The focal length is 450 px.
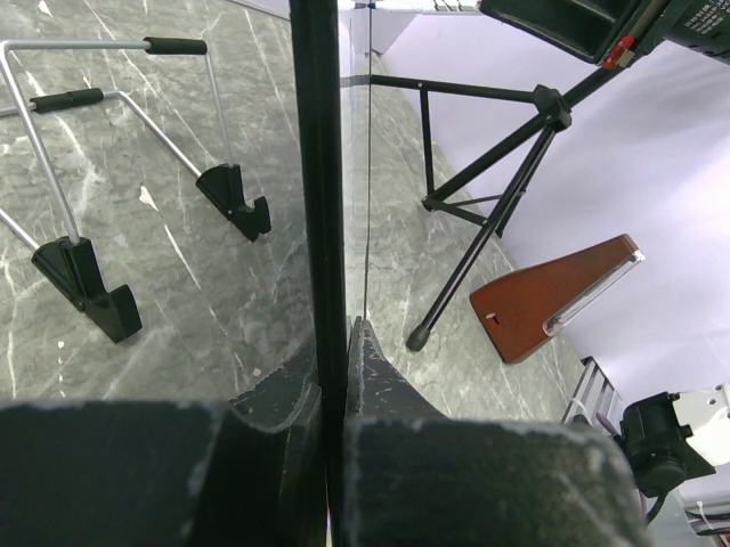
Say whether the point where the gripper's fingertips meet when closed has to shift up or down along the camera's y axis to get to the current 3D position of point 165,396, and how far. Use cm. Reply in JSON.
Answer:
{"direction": "down", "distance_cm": 5.9}

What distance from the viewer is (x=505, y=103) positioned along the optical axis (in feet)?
2.613

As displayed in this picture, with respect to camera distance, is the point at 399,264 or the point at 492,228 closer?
the point at 492,228

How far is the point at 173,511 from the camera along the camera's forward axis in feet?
0.096

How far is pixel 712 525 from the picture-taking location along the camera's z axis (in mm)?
693

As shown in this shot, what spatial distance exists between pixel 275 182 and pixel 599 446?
45.7 centimetres

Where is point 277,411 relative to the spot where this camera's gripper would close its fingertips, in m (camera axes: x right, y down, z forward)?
(-0.008, 0.005, -0.075)

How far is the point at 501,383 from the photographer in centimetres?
56.0

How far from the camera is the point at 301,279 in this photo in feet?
1.373

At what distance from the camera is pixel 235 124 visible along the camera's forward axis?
47.0 cm

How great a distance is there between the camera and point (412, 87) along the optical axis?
0.594 metres

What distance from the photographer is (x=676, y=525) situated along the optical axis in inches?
26.78

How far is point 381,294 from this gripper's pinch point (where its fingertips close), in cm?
34.0

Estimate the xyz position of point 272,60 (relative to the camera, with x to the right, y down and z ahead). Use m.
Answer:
(-0.121, -0.285, 0.587)

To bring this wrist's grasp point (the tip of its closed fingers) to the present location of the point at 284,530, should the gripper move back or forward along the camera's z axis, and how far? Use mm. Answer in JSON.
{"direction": "back", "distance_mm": 90}

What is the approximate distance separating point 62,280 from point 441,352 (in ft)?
1.226

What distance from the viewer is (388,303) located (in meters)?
0.488

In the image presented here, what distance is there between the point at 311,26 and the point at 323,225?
2.9cm

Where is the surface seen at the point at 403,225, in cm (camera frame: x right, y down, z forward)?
(5.3, -6.9, 59.7)

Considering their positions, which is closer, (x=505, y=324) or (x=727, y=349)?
(x=505, y=324)

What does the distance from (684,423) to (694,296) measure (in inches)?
13.11

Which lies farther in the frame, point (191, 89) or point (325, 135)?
point (191, 89)

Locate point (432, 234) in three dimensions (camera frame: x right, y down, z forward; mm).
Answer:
(99, -60, 639)

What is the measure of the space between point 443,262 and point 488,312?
0.091 m

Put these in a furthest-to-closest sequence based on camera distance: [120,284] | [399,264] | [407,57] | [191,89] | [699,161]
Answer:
[407,57] > [699,161] > [399,264] > [191,89] > [120,284]

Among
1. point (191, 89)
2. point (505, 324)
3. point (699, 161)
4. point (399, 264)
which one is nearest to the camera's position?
point (191, 89)

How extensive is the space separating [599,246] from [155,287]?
0.471 meters
